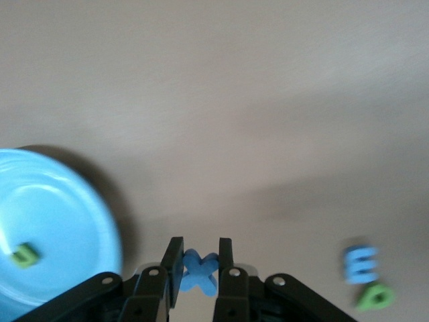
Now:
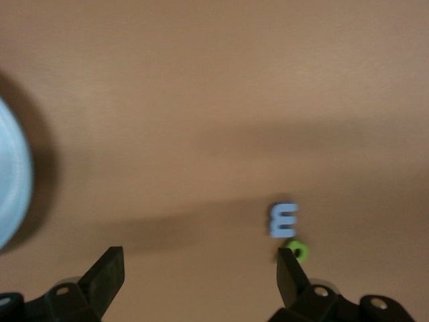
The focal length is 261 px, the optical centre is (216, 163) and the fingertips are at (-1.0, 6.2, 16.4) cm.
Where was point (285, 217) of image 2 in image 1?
[362, 263]
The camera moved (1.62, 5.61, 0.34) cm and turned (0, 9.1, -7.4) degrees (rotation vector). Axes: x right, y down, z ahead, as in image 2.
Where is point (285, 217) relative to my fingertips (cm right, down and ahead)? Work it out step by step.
Match in image 1: (362, 263)
Lens distortion: small
With the camera's turn undone = (362, 263) rotated by (0, -9.1, 7.4) degrees = (299, 271)
Shift in y = 271 - 217 = 54 px
Pixels from centre = 271 - 163 = 108 px
Depth = (focal length · move down - pixels from centre · move ahead) / shift = (261 · 5.61 - 108 · 0.34) / 54 = (1464.21 - 36.72) / 54 = 1427.49 / 54 = 26.4 cm
Right of the camera = (x - centre x) · depth / focal length = (285 - 216) · 26.4 / 261 = 7.0 cm
Down from the camera = (y - centre y) · depth / focal length = (217 - 163) · 26.4 / 261 = 5.5 cm
Offset = (right, down, depth) - fingertips = (7.0, 5.5, 26.4) - (-1.0, 6.2, 16.4) = (8.0, -0.7, 10.0) cm
Between the fingers? no
